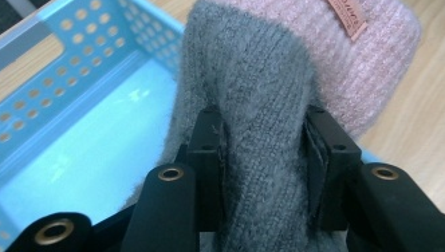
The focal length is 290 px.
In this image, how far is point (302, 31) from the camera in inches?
4.28

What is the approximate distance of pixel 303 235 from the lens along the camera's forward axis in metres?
0.084

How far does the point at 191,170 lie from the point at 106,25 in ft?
0.820

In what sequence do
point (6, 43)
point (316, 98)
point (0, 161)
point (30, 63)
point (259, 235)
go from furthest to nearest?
point (30, 63) → point (0, 161) → point (6, 43) → point (316, 98) → point (259, 235)

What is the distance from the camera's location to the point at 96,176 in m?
0.271

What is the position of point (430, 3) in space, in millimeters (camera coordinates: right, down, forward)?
(239, -141, 318)

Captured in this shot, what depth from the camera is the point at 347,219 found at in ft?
0.250

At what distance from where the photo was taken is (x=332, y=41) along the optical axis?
0.364 ft

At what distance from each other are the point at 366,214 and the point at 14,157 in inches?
12.44

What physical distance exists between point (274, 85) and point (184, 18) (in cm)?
28.6

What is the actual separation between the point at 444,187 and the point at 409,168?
0.101 ft

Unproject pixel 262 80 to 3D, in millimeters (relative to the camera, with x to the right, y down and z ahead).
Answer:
(13, -15, 93)

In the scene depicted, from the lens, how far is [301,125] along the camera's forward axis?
92 mm

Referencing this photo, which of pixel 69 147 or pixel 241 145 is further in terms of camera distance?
pixel 69 147

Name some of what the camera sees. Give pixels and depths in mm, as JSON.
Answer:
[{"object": "knitted sock", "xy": [274, 87], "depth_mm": 92}]

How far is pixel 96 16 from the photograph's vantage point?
26.8cm

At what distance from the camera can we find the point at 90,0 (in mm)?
256

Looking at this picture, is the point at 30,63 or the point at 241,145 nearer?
the point at 241,145
